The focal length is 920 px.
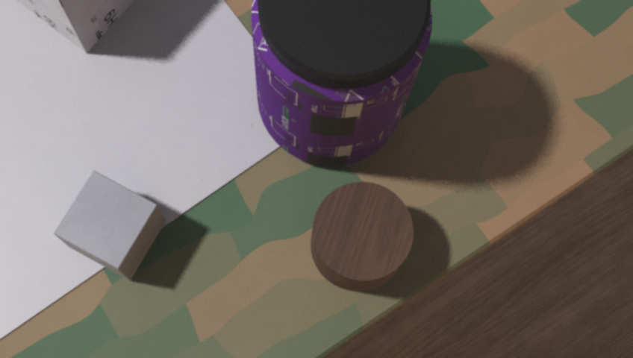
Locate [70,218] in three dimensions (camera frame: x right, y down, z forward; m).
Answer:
(-0.131, 0.021, 0.492)

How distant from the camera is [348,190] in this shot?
0.504 metres

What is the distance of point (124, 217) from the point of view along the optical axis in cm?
49.4

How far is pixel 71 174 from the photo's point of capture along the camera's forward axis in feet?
1.772

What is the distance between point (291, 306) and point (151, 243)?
88mm

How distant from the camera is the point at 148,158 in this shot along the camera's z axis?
0.544 m

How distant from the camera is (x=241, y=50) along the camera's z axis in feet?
1.851

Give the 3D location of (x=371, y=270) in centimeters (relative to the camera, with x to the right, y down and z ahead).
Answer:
(2.9, 4.9, 49.2)

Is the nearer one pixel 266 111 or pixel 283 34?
pixel 283 34

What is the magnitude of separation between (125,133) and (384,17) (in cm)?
19.6

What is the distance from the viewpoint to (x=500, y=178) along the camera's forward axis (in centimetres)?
55.0

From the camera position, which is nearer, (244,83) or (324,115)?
(324,115)

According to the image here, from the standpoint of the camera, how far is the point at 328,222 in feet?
1.635

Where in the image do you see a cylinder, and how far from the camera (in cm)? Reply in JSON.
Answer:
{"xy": [360, 236], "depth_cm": 49.7}

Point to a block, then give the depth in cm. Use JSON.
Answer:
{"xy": [111, 225], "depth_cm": 49.2}

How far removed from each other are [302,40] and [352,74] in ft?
0.091

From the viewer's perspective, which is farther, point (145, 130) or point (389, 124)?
point (145, 130)

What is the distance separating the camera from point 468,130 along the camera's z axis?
1.828 ft

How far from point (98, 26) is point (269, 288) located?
186 mm
